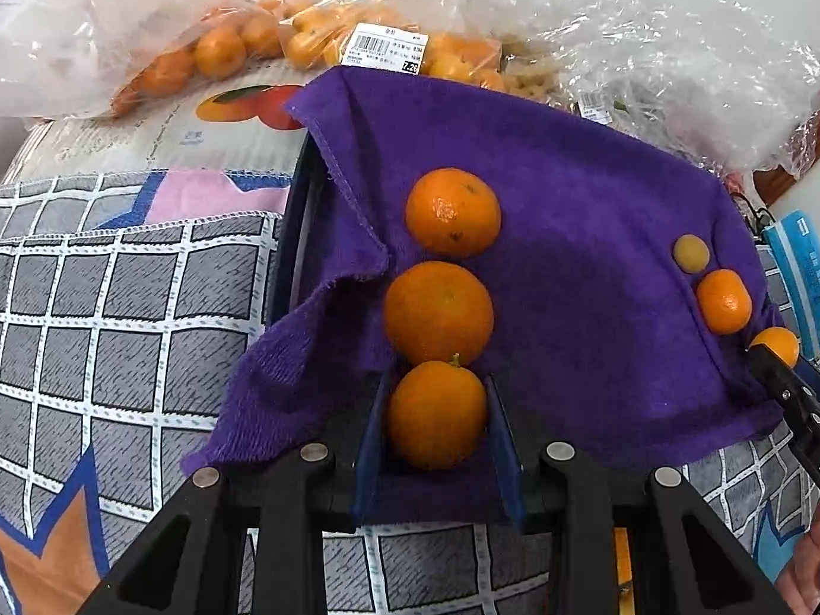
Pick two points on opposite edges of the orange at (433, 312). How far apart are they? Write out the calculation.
True size ~ 3.9 cm
Edges: (383, 313), (492, 312)
Size in pixels = sqrt((492 - 383)**2 + (313 - 312)**2) = 109 px
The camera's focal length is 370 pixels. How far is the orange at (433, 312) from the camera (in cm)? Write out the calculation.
Depth = focal length * true size / size in pixels = 370 * 3.9 / 109 = 13.2 cm
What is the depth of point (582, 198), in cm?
21.6
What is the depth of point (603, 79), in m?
0.212
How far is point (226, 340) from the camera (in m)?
0.122
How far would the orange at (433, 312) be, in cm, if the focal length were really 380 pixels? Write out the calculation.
Depth = focal length * true size / size in pixels = 380 * 3.9 / 109 = 13.6 cm
